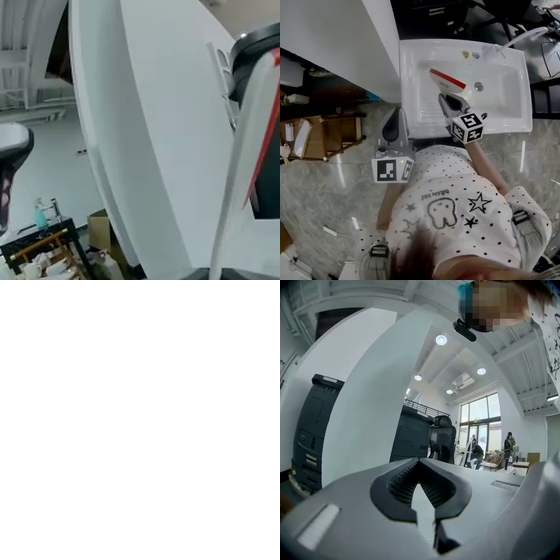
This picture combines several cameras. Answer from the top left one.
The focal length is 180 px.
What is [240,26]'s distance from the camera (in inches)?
190.93

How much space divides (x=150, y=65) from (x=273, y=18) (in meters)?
6.430

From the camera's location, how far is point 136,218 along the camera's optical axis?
35.8 cm

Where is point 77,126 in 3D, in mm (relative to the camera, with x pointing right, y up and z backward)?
(-1263, 278, -3927)

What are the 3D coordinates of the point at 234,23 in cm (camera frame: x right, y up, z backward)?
(259.4, 384.4, -493.8)

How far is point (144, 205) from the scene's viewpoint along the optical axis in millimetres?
320

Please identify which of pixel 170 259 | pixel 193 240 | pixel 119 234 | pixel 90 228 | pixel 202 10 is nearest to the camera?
pixel 193 240

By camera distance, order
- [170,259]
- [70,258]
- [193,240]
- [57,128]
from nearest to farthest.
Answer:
[193,240] < [170,259] < [70,258] < [57,128]

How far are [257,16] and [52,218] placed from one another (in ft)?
21.933

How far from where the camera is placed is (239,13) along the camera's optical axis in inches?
185.82

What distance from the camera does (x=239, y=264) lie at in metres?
0.225

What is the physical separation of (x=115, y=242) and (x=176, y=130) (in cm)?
112.9

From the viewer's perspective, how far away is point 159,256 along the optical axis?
31.7cm

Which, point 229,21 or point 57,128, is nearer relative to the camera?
point 57,128

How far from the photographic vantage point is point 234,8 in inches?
185.12

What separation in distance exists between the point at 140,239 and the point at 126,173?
5.83 inches

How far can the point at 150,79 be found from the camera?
0.990 ft

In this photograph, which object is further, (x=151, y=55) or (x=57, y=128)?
(x=57, y=128)

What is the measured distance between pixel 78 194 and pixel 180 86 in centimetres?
364.0

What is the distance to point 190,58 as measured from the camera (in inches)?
14.73

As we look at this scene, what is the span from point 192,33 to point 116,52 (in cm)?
20.0

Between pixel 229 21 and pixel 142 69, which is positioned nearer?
pixel 142 69

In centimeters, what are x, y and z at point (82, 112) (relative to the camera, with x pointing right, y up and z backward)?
(-36.2, 17.7, -124.4)
